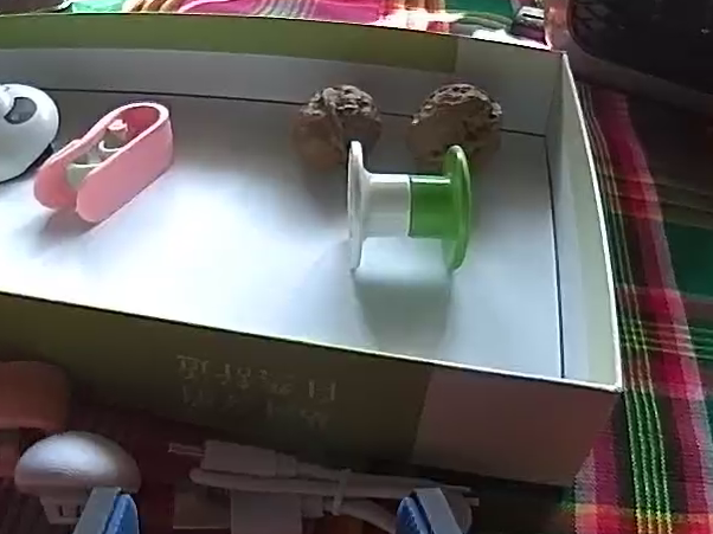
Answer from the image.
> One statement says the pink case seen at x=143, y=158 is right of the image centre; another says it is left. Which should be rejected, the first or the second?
The first.
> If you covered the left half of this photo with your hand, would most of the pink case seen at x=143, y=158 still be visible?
No.
